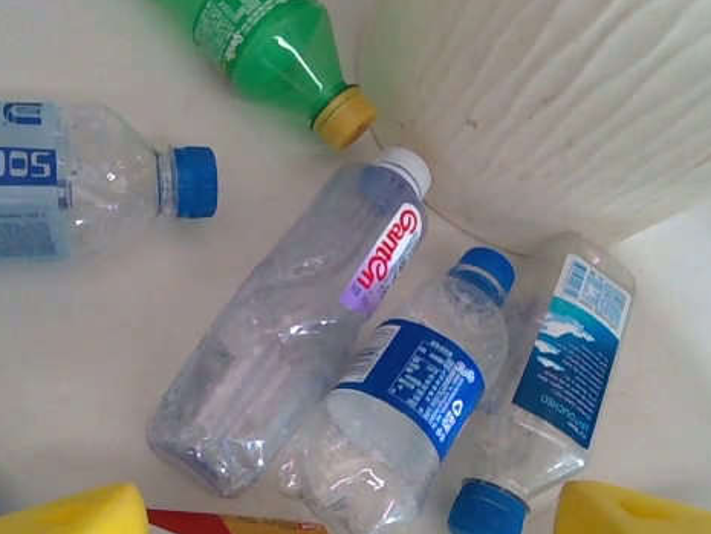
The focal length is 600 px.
What distance separates point (609, 39) from the camera?
Options: 72.6 centimeters | 21.0 centimeters | 39.1 centimeters
Answer: 21.0 centimeters
Say the depth of point (577, 172).
Options: 18.9 centimeters | 13.1 centimeters | 9.1 centimeters | 27.2 centimeters
Answer: 27.2 centimeters
Distance of point (577, 172) relative to point (592, 91)?
Options: 4.9 centimeters | 8.9 centimeters
Answer: 4.9 centimeters
Is point (537, 464) less than 11 centimeters from the camera?
Options: No | Yes
Answer: No
Taking depth into account, what's the distance between point (537, 464) and point (609, 39)?
Options: 34.5 centimeters | 16.9 centimeters | 24.2 centimeters | 49.3 centimeters
Answer: 16.9 centimeters
What's the depth of point (213, 308) in this frame?
Options: 28.3 centimeters | 44.7 centimeters | 17.9 centimeters
Answer: 28.3 centimeters
How much farther into the scene does point (592, 91) lie than point (629, 520)?
Options: 54.5 centimeters | 15.5 centimeters | 29.1 centimeters | 102.1 centimeters
Answer: 15.5 centimeters
depth from camera for point (642, 155)
Options: 25.0 centimeters | 12.6 centimeters
Answer: 25.0 centimeters
